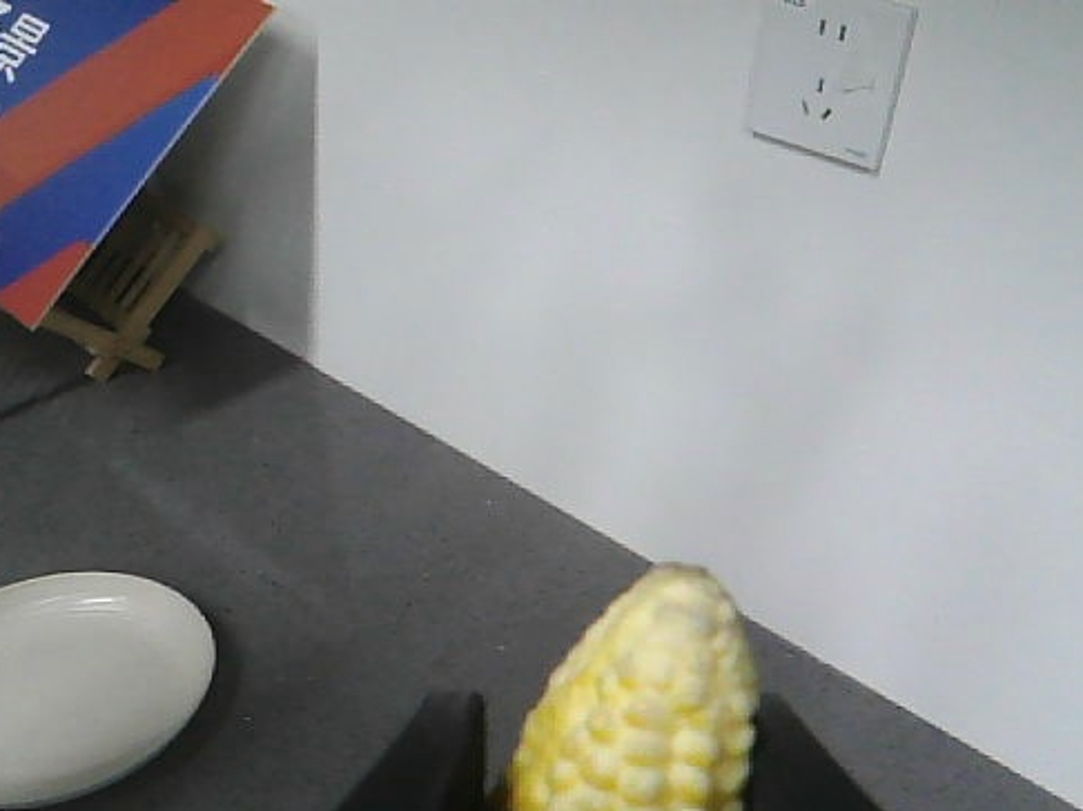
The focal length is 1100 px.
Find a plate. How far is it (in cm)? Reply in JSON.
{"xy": [54, 680], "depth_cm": 69.4}
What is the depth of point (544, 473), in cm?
89.6
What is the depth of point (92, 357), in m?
1.03
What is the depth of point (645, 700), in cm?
9.7
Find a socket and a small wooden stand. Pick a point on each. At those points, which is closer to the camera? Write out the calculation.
Socket: at (830, 56), depth: about 62.5 cm
Small wooden stand: at (148, 255), depth: about 105.2 cm
Compare the depths: 62.5 < 105.2
Closer to the camera: socket
